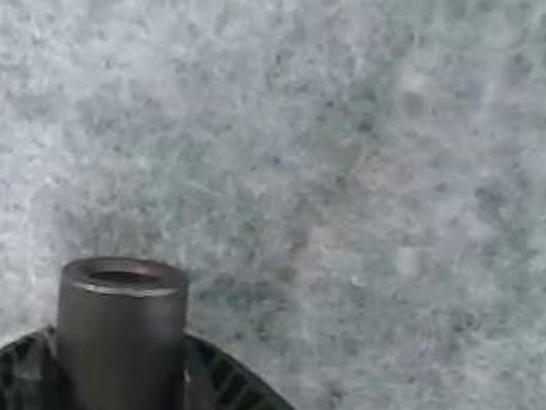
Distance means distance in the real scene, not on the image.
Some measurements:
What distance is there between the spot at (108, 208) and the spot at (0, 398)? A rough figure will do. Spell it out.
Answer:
three centimetres
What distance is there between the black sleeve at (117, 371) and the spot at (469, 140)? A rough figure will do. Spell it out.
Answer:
six centimetres
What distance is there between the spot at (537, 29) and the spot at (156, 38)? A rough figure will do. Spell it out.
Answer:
six centimetres
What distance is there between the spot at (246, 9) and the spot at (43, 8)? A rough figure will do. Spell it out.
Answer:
three centimetres
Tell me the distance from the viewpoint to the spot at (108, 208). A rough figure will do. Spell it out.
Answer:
thirteen centimetres
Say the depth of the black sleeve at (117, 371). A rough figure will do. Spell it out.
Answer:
eleven centimetres
